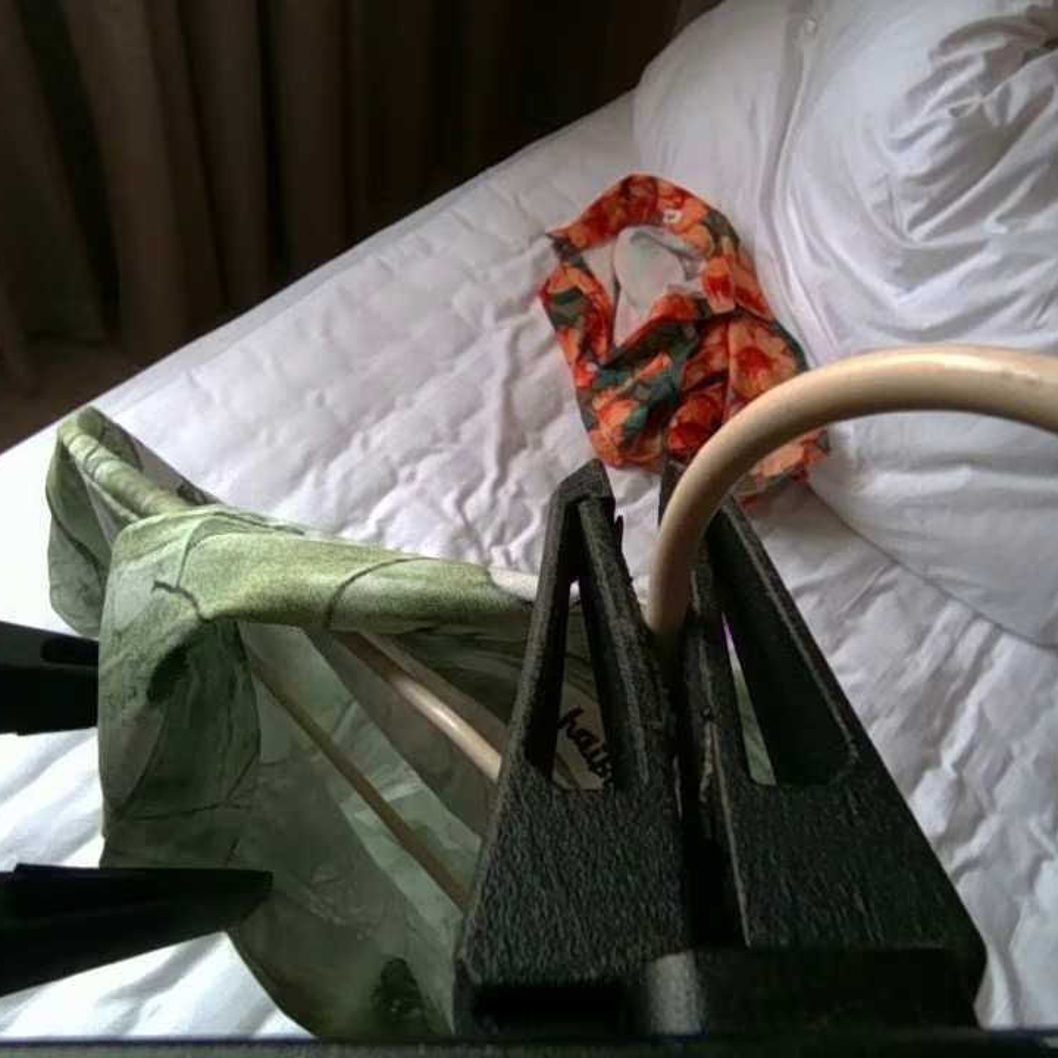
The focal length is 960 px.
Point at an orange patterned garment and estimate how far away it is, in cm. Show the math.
Position in the image: (678, 338)
Opposite edges: (571, 365), (753, 269)
Span in pixels = sqrt((753 - 571)^2 + (365 - 269)^2) = 206 px
Real span ≈ 22.1 cm
Distance from the camera = focal length * real span / span in pixels = 960 * 22.1 / 206 = 103.0 cm
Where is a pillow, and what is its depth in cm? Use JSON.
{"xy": [1039, 294], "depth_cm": 84.9}
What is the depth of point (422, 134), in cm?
191.9
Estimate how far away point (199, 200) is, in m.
1.662
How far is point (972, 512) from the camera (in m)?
0.909
